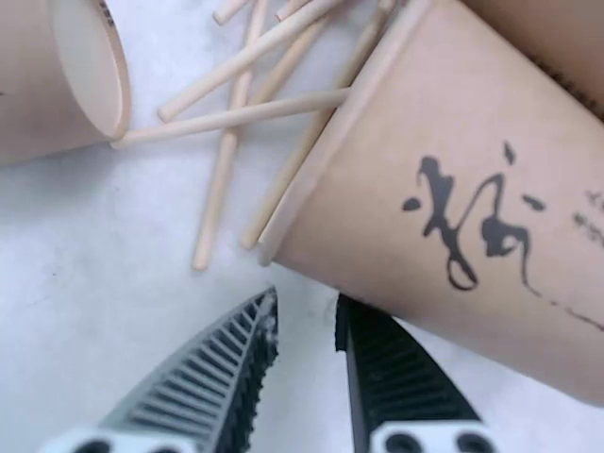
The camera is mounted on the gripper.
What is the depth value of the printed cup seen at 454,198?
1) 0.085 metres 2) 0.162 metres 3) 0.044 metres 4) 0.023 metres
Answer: 1)
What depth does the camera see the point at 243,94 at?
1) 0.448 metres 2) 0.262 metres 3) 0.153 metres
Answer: 3)
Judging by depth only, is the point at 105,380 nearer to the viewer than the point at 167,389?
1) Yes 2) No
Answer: 2)
